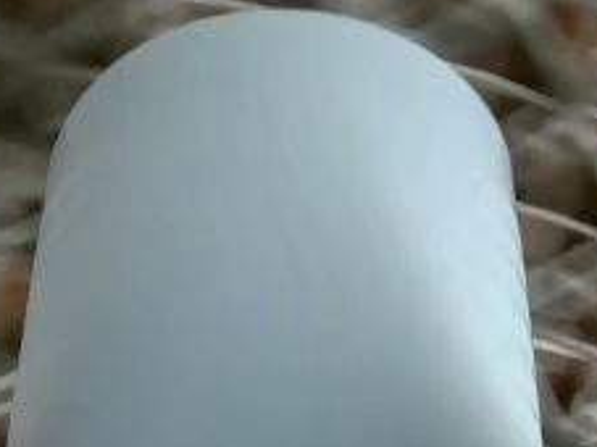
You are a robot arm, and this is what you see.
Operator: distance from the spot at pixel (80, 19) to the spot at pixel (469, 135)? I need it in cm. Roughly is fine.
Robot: 24
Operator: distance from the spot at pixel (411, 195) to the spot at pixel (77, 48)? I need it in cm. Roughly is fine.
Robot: 25
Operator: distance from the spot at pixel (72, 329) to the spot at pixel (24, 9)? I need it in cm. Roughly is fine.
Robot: 26
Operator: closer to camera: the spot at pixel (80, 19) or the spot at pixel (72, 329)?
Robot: spot at pixel (72, 329)
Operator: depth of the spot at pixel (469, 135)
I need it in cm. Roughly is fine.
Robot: 11
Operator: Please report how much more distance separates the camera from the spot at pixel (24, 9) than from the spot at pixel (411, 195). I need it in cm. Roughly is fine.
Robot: 22
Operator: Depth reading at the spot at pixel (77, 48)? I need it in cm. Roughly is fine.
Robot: 31
